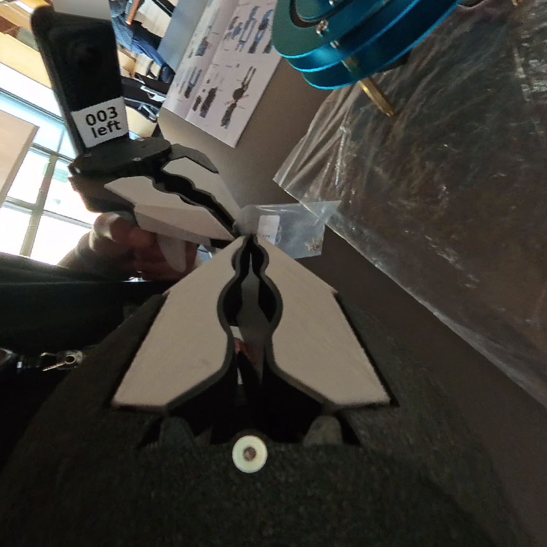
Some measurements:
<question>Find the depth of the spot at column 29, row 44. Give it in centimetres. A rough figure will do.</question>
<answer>The depth is 355 cm.</answer>
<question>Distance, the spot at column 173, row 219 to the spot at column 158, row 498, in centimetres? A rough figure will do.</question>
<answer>Roughly 13 cm.</answer>
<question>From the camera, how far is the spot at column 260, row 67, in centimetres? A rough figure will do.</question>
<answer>34 cm from the camera.</answer>
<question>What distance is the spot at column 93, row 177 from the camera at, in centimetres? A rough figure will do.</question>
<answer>Maybe 19 cm.</answer>
